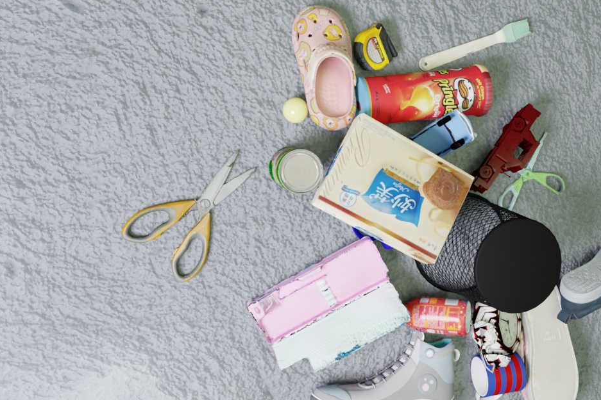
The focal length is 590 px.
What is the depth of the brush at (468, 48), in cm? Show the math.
Edges: (420, 68), (529, 25)
Physical size parallel to the image plane ≈ 20.4 cm
Size in pixels = √((529 − 420)² + (68 − 25)²) = 117 px
Distance = focal length × physical size ÷ size in pixels = 590 × 20.4 ÷ 117 = 102.9 cm
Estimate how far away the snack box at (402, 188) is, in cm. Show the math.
Edges: (334, 157), (455, 220)
Physical size parallel to the image plane ≈ 20.8 cm
Size in pixels = √((455 − 334)² + (220 − 157)²) = 136 px
Distance = focal length × physical size ÷ size in pixels = 590 × 20.8 ÷ 136 = 90.2 cm
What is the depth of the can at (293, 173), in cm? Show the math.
Edges: (268, 170), (323, 170)
Physical size parallel to the image plane ≈ 8.4 cm
Size in pixels = 323 − 268 = 55 px
Distance = focal length × physical size ÷ size in pixels = 590 × 8.4 ÷ 55 = 90.1 cm
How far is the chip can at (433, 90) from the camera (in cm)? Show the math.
Edges: (358, 103), (493, 88)
Physical size parallel to the image plane ≈ 22.2 cm
Size in pixels = √((493 − 358)² + (103 − 88)²) = 136 px
Distance = focal length × physical size ÷ size in pixels = 590 × 22.2 ÷ 136 = 96.3 cm
